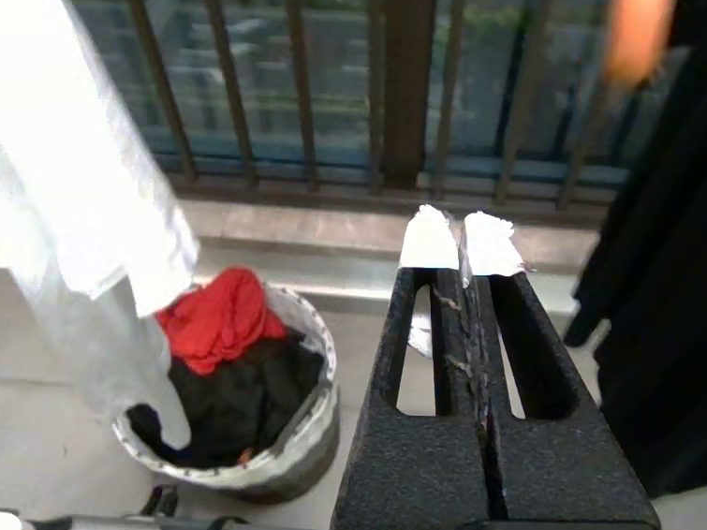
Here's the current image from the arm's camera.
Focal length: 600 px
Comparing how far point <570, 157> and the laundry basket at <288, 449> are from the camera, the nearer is the laundry basket at <288, 449>.
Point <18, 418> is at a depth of one hundred forty-one centimetres.
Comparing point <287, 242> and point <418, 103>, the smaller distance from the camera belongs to point <418, 103>.
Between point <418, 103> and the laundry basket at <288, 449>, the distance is sixty-two centimetres.
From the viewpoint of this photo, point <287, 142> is one hundred twenty-five centimetres away.
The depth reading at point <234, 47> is one hundred nine centimetres.
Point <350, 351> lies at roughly one hundred thirty-seven centimetres from the camera.
